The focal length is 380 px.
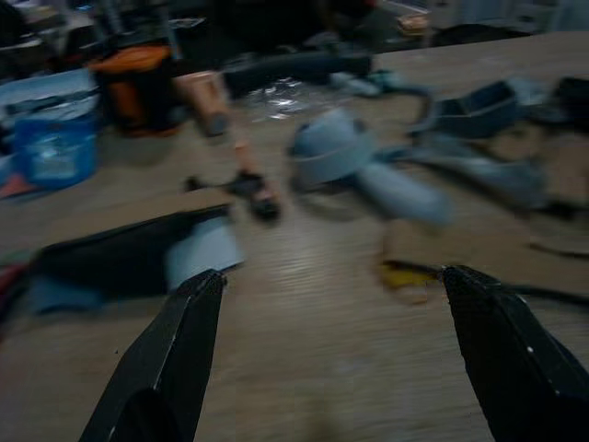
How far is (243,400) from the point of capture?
8.11 inches

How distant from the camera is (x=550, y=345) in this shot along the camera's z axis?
0.07 meters

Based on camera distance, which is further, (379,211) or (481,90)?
(481,90)

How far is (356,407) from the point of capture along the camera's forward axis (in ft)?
0.65

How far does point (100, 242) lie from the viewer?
26.5 centimetres

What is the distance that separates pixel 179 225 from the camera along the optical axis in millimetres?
283

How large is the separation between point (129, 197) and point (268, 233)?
148 mm

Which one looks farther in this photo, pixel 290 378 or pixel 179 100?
pixel 179 100

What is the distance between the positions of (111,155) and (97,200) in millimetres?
84

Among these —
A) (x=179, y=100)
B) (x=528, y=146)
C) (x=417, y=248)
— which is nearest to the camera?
(x=417, y=248)

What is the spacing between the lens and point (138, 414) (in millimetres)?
63

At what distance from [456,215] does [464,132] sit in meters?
0.12

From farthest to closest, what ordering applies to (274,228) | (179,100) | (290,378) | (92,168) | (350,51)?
(350,51) → (179,100) → (92,168) → (274,228) → (290,378)

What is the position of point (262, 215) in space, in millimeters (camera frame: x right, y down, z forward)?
(-30, -6, 320)

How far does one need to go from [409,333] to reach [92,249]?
0.22 meters

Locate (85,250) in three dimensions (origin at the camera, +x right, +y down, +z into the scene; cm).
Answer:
(-14.7, 1.9, 25.9)

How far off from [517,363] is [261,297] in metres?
0.20

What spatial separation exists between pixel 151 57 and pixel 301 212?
0.25 m

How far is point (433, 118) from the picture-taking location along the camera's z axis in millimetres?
362

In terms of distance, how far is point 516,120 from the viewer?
0.37m

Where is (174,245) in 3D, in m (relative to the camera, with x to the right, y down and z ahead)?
(-0.098, 0.018, 0.298)

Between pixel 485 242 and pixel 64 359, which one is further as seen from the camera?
pixel 485 242

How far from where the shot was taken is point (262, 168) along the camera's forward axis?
373mm
